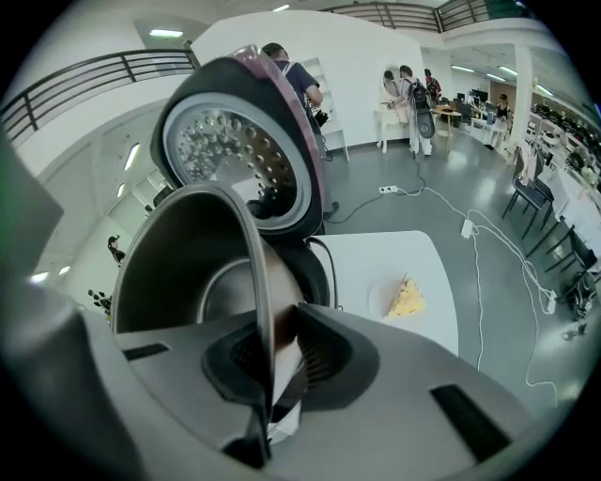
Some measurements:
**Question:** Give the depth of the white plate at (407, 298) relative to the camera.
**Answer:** around 234 millimetres

